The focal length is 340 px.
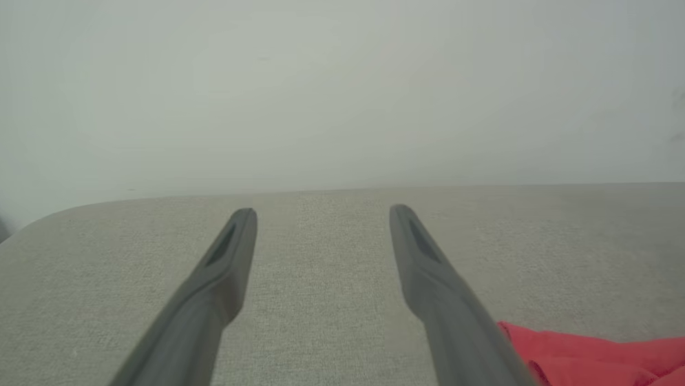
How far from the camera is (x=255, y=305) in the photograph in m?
0.27

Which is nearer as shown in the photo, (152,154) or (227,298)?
(227,298)

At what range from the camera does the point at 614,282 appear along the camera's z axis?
0.30 m

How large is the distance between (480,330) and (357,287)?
0.23m

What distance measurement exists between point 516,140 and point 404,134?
230 millimetres

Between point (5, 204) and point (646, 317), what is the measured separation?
38.72 inches

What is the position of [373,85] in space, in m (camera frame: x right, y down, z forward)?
(0.054, -0.188, 0.584)

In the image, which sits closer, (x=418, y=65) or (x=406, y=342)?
(x=406, y=342)

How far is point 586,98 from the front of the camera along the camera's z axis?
2.094 feet

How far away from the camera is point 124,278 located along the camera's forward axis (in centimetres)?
30.3

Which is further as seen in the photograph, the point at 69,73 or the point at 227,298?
the point at 69,73

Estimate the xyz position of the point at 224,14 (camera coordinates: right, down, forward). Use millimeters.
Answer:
(-182, -276, 514)

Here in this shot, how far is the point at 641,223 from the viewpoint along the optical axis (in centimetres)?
39.2

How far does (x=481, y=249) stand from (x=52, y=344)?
0.37 m

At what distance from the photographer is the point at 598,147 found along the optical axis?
69.4 centimetres

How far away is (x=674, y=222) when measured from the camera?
395mm

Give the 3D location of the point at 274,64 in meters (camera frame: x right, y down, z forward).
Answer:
(-0.112, -0.213, 0.553)

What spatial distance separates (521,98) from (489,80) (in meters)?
0.08

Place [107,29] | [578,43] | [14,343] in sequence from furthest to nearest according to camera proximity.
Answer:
[578,43], [107,29], [14,343]

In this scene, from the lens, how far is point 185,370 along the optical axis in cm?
6.2

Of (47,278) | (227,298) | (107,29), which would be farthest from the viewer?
(107,29)

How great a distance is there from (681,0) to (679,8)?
14mm

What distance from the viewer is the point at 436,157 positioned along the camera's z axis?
2.170ft
